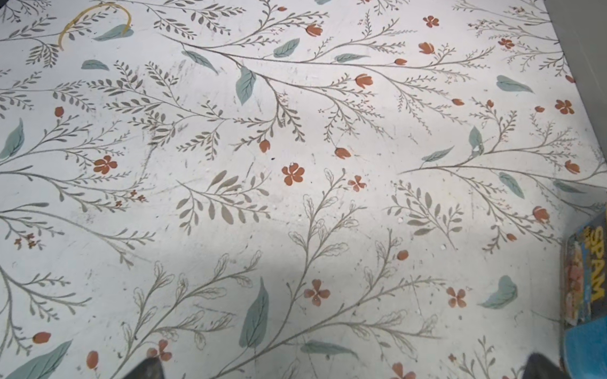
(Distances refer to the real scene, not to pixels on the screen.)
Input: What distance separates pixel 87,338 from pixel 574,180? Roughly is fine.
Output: 0.32 m
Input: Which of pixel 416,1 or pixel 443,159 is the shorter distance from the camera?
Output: Pixel 443,159
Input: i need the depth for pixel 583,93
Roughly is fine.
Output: 0.28 m
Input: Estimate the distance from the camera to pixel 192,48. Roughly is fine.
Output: 0.32 m
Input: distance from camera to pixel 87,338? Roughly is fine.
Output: 0.21 m
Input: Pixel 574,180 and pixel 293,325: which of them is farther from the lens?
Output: Pixel 574,180
